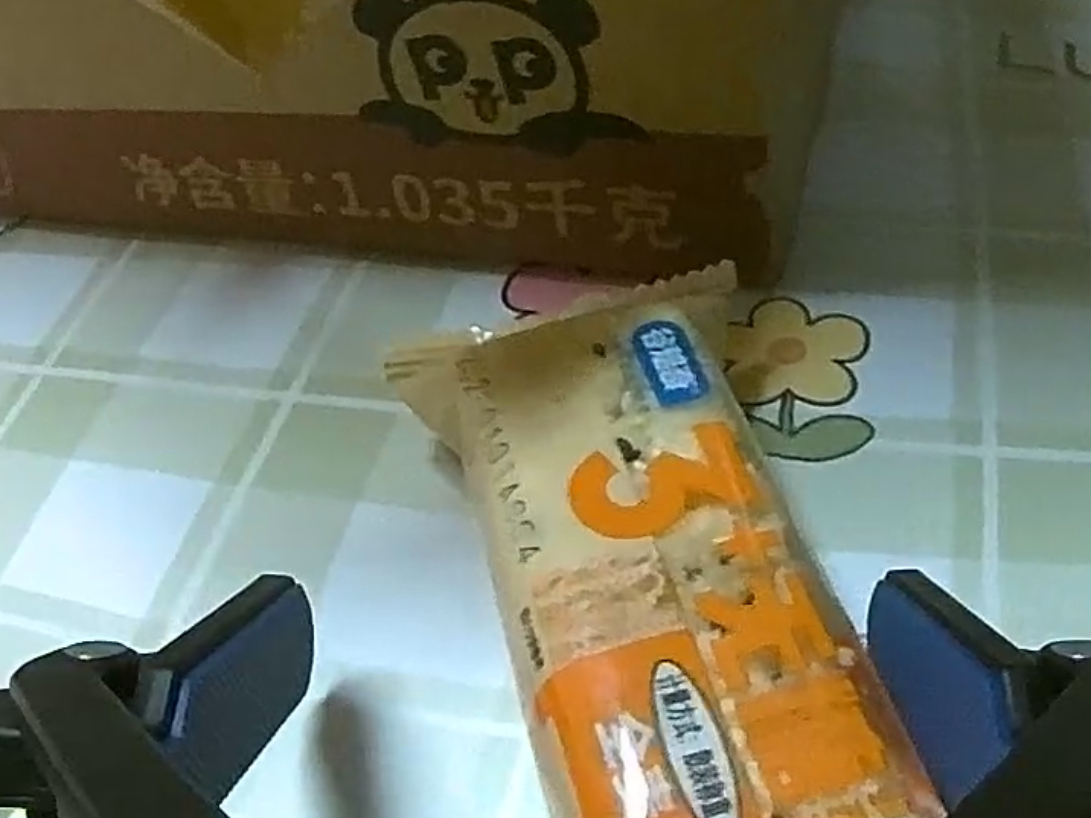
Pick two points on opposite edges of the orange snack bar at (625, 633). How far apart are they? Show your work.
Actual size ≈ 3.7 cm
Edges: (516, 673), (814, 565)
Size in the image = √((814 - 516)² + (673 - 565)²) = 317 px
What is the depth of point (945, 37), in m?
0.292
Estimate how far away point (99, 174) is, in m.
0.250
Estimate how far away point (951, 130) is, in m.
0.258
